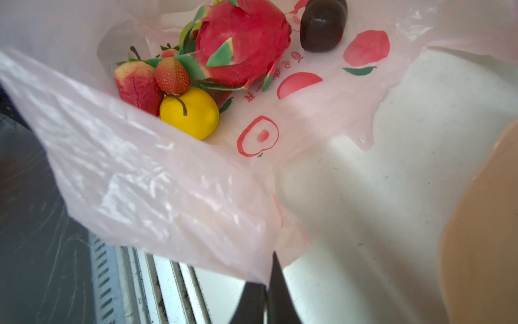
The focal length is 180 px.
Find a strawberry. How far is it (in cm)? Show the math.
Location: (172, 76)
Endpoints: (159, 87), (184, 67)
Apparent size = √((184 - 159)² + (87 - 67)²) = 32 px
True size ≈ 3.4 cm
Distance from the camera = focal length × true size / apparent size = 180 × 3.4 / 32 = 19.1 cm
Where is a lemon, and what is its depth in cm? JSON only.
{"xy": [190, 115], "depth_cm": 21.1}
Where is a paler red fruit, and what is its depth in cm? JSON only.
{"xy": [137, 84], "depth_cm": 19.7}
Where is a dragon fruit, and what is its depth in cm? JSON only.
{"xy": [243, 42], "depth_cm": 19.4}
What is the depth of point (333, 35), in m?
0.22
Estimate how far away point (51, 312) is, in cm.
23.9
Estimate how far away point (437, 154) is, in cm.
17.4
